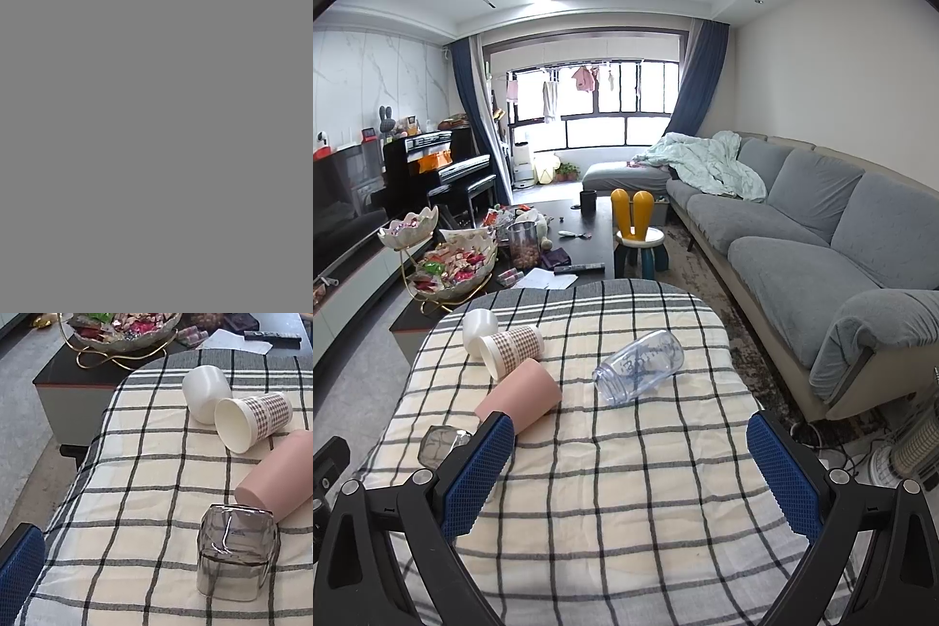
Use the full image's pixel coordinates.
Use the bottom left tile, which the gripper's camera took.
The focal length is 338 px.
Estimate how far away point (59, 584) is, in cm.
31.4
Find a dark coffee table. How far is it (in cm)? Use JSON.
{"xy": [271, 318], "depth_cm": 97.5}
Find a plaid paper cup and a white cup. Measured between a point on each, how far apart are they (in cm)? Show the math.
Plaid paper cup: at (252, 419), depth ≈ 40.8 cm
White cup: at (205, 392), depth ≈ 45.6 cm
Difference in the image plane ≈ 6.6 cm
Depth difference = 45.6 − 40.8 = 4.8 cm
Distance = √(difference in the image plane² + depth difference²) = √(6.6² + 4.8²) = 8.2 cm
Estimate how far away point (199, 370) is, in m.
0.481
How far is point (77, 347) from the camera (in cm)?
80.8
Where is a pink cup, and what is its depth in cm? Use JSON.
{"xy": [285, 475], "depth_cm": 34.1}
